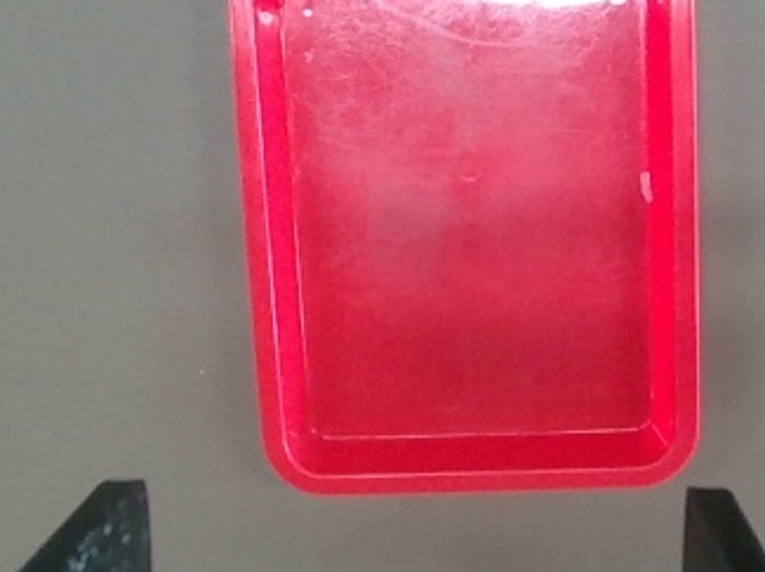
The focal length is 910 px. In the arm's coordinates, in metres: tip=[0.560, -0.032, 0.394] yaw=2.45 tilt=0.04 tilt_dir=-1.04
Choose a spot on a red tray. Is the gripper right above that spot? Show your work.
Red tray: pixel (469, 220)
Going straight down, the gripper lands at: (489, 206)
Gap right in the picture ~ -0.012 m
Gap up in the picture ~ -0.009 m
Picture right, in the arm's axes = (cos(yaw), sin(yaw)) = (cos(2.45), sin(2.45)) = (-0.770, 0.638)
Picture up, in the arm's axes = (-sin(yaw), cos(yaw)) = (-0.638, -0.770)
Move = gap right * picture right + gap up * picture up = -0.012 * (-0.770, 0.638) + (-0.009) * (-0.638, -0.770) = (0.015, -0.001) m
Target = tip + move = (0.560, -0.032) + (0.015, -0.001) = (0.575, -0.033) m
Length of the move = sqrt(0.015**2 + (-0.001)**2) = 0.015 m
Lined up (within 0.02 m)? 0.015 < 0.02, so yes
